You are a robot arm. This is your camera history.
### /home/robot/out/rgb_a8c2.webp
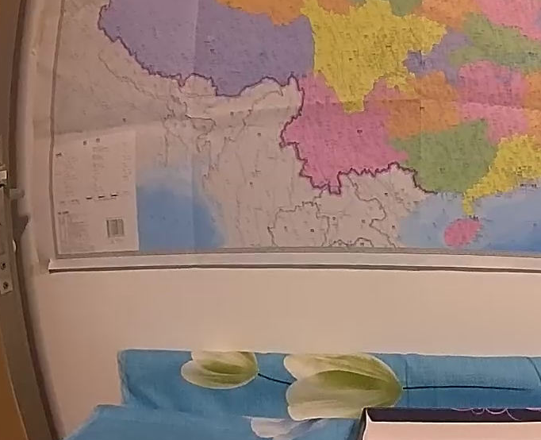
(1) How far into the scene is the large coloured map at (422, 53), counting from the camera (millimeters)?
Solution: 458 mm
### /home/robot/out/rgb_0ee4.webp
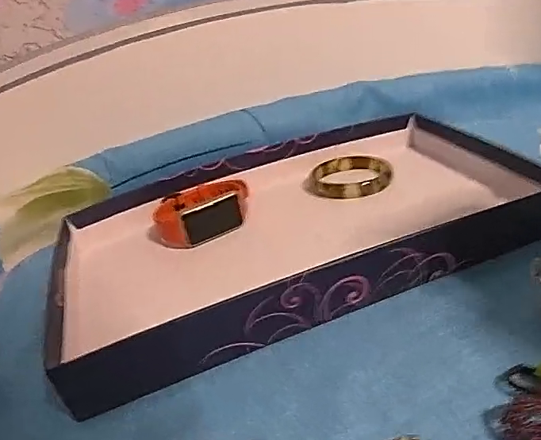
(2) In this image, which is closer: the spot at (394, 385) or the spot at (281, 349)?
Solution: the spot at (394, 385)
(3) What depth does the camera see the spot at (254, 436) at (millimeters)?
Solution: 172 mm
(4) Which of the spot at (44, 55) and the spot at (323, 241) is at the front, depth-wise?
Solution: the spot at (323, 241)
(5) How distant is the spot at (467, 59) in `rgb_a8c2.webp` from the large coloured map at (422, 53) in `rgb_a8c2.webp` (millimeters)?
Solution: 45 mm
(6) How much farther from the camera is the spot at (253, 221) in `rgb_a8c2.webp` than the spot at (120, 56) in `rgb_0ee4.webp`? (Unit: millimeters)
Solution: 108 mm
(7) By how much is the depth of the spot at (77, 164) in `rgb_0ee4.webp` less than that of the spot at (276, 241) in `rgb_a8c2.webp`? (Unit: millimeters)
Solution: 92 mm
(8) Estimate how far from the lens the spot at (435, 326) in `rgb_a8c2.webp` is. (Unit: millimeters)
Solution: 476 mm
